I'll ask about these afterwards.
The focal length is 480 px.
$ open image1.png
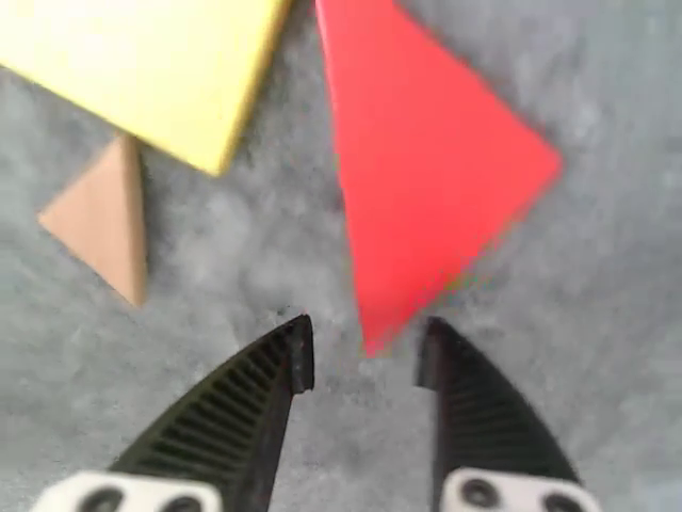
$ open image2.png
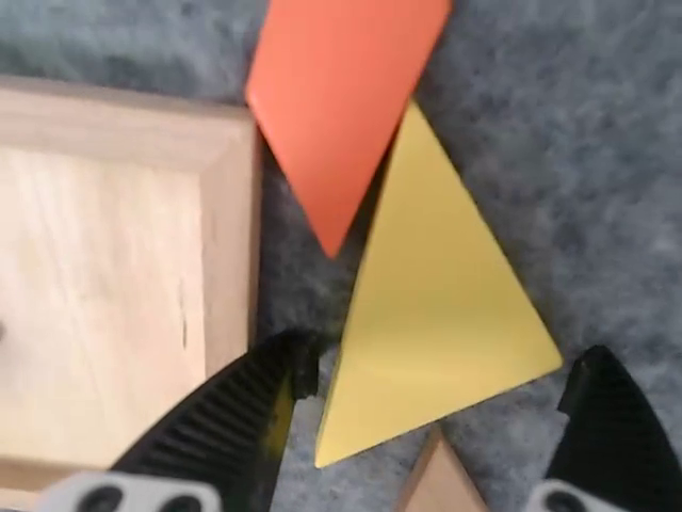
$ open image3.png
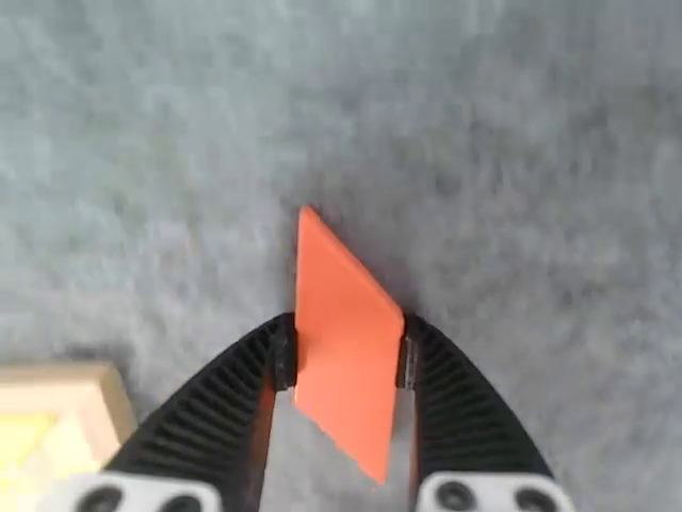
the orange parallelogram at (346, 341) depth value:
116 millimetres
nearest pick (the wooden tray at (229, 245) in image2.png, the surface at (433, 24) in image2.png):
The surface at (433, 24) in image2.png
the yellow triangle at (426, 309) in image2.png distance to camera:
105 millimetres
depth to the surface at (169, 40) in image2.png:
87 millimetres
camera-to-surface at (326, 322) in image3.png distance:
115 millimetres
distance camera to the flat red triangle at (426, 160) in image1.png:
116 millimetres
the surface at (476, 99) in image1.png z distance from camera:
109 millimetres
